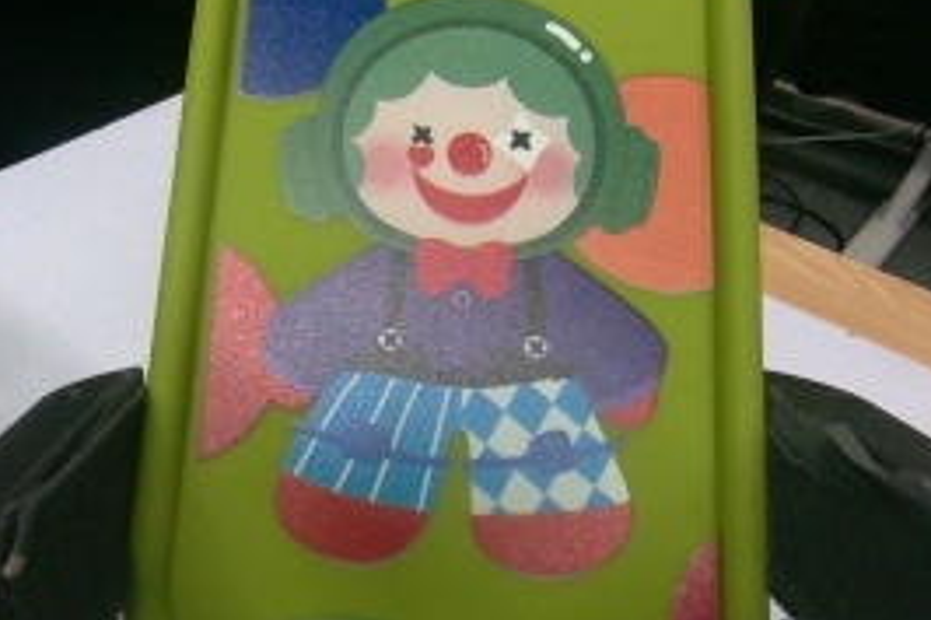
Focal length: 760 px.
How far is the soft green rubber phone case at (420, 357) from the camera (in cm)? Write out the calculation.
Physical size ~ 6.6 cm
Endpoints: (155, 357), (757, 357)
Size in pixels = 757 - 155 = 602 px
Distance = focal length * physical size / size in pixels = 760 * 6.6 / 602 = 8.3 cm
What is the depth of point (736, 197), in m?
0.09
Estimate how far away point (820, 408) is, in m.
0.08
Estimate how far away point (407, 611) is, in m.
0.08
